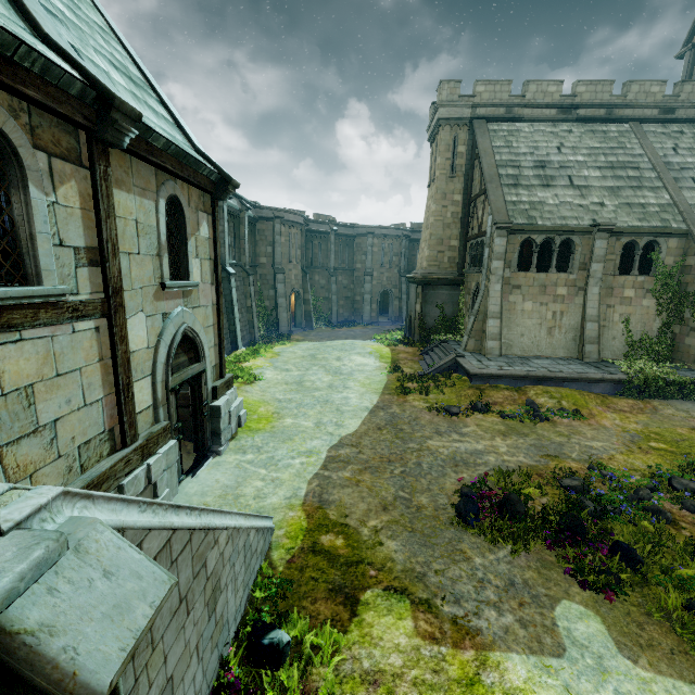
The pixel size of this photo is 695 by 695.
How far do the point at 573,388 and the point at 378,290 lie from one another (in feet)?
82.7

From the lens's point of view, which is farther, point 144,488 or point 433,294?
point 433,294

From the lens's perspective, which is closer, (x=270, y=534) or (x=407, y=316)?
(x=270, y=534)

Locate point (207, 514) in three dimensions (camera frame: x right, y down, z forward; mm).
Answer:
(-1700, 2031, 4234)

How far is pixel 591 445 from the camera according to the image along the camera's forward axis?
1119 cm

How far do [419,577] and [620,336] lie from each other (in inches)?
719

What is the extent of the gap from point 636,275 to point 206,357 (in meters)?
20.8

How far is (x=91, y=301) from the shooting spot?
5508mm

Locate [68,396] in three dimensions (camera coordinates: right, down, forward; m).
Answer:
(-4.16, 0.74, 5.20)

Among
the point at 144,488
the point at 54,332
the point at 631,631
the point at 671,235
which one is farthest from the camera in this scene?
the point at 671,235

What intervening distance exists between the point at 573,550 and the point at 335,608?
15.3 ft

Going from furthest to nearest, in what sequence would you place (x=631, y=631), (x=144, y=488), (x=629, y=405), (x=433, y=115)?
(x=433, y=115), (x=629, y=405), (x=144, y=488), (x=631, y=631)

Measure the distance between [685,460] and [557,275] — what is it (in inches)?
414

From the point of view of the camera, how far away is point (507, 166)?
1972cm

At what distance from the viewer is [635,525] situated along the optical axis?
24.8 ft

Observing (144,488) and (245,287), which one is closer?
(144,488)

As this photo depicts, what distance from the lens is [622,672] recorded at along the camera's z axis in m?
4.74

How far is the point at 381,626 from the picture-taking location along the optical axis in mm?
5254

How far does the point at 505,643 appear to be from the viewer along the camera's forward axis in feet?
16.6

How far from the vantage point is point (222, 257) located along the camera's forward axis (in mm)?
21156

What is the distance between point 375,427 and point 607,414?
930 centimetres

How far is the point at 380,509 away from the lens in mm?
7852

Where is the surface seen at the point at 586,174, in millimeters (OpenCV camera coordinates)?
(13264, -9595, 19250)
